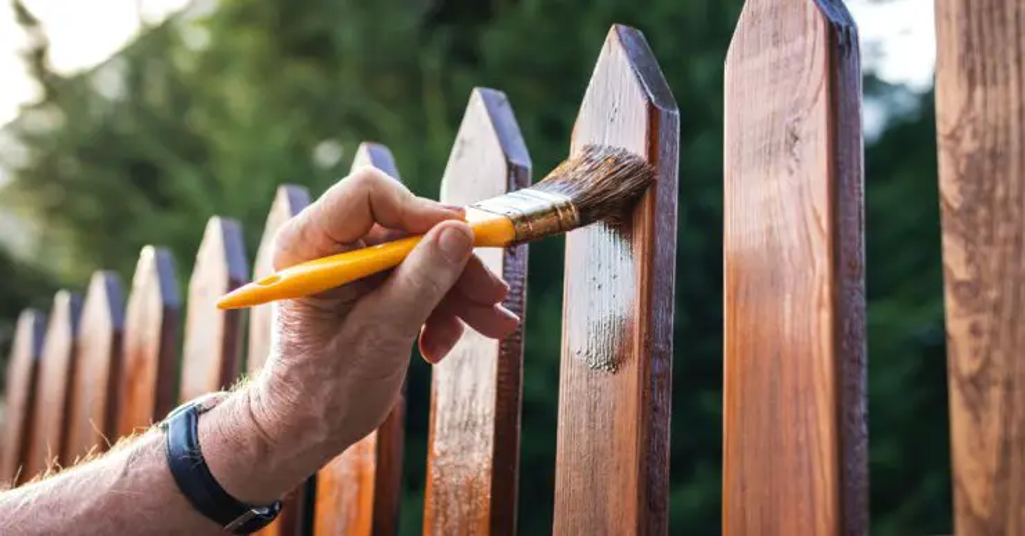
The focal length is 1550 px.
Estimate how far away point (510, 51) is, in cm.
146.0
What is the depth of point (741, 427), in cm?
72.4
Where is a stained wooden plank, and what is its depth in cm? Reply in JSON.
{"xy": [150, 344], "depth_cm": 129.2}
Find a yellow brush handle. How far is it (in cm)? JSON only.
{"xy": [353, 268], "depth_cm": 69.7}
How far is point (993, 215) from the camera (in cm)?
65.1
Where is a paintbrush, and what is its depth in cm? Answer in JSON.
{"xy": [488, 220], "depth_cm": 71.8}
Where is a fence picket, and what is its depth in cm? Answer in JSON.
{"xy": [97, 369], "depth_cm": 142.7}
